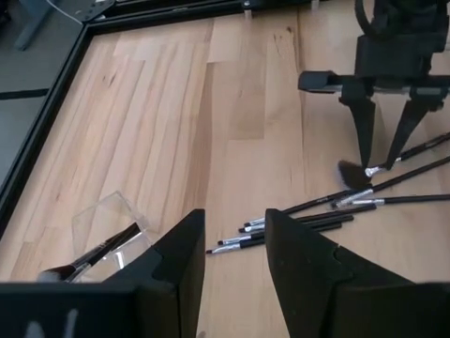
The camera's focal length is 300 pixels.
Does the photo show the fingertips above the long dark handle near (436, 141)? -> no
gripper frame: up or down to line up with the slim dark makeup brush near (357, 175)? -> down
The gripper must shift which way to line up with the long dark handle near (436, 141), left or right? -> right
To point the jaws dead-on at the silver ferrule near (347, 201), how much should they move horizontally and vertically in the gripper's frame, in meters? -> 0.135 to the right; 0.082 down
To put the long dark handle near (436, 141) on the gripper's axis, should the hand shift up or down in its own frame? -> down
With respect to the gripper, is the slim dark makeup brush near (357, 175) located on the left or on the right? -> right
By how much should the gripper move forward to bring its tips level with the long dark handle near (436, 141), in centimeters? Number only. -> 22.3
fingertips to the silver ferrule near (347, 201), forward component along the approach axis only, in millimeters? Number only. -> 192
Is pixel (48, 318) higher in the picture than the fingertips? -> no
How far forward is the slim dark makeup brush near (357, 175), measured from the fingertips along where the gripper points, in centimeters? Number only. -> 21.1
